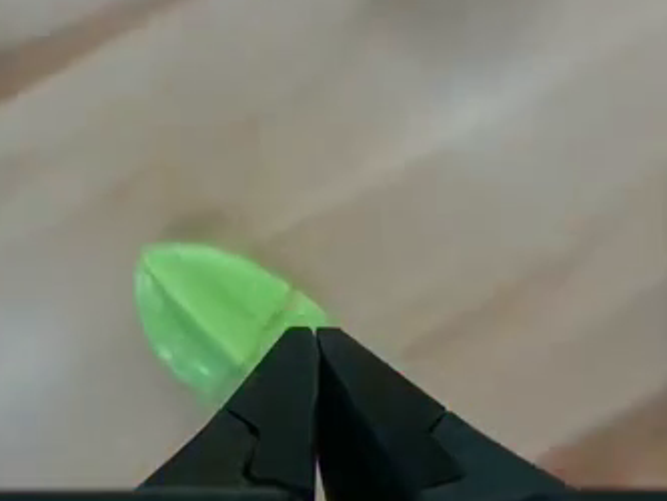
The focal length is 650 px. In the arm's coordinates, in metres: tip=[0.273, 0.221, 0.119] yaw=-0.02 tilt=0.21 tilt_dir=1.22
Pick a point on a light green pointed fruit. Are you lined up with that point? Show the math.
Light green pointed fruit: pixel (217, 305)
Spot straight below the gripper: (269, 246)
Error right in the picture ≈ -0.020 m
Error up in the picture ≈ -0.016 m
Picture right, in the arm's axes = (cos(yaw), sin(yaw)) = (cos(-0.02), sin(-0.02)) = (1.000, -0.020)
Picture up, in the arm's axes = (-sin(yaw), cos(yaw)) = (0.020, 1.000)
Move = error right × picture right + error up × picture up = -0.020 × (1.000, -0.020) + (-0.016) × (0.020, 1.000) = (-0.020, -0.016) m
Target = tip + move = (0.273, 0.221) + (-0.020, -0.016) = (0.253, 0.205) m
Distance to move = √((-0.020)² + (-0.016)²) = 0.026 m
Lined up (within 0.02 m)? 0.026 ≥ 0.02, so no
